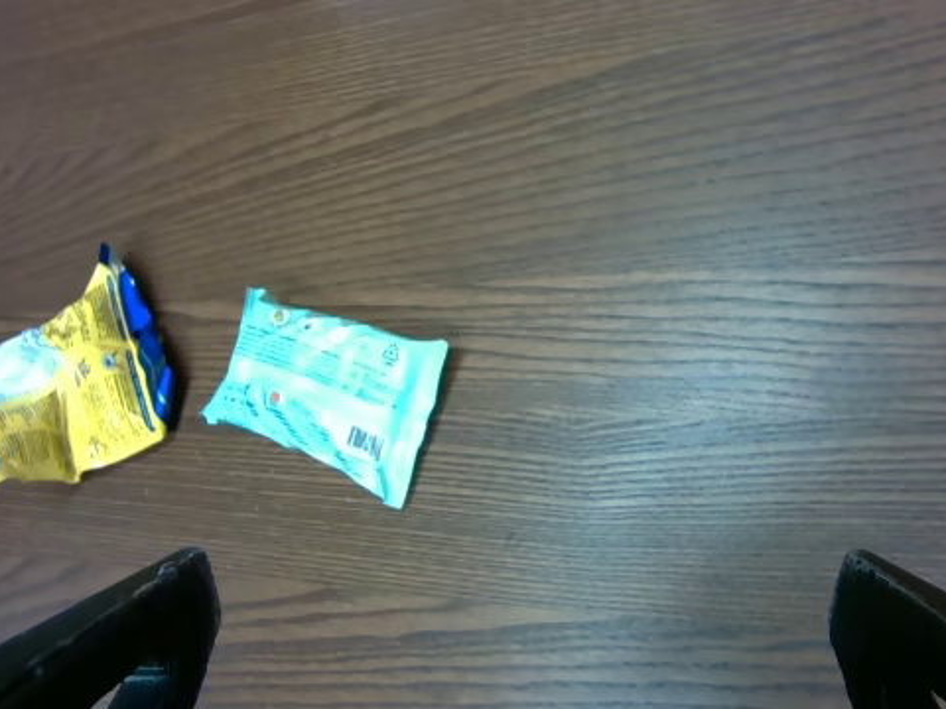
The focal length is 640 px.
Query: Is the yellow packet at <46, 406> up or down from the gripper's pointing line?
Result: It's down in the gripper's frame.
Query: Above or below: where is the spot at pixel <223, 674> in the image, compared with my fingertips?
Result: The spot at pixel <223, 674> appears below the fingertips in the image.
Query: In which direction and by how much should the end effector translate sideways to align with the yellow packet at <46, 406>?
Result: Close to 0.303 m left.
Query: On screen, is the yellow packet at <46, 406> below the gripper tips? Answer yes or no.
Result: No.
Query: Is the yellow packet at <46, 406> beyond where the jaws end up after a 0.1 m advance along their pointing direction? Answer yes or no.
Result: Yes
